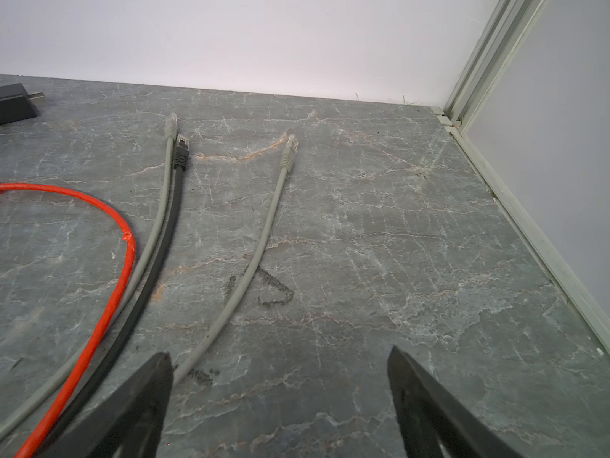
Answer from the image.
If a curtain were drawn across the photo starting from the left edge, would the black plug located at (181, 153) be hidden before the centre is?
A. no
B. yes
B
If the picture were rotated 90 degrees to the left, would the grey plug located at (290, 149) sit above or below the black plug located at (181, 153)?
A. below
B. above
B
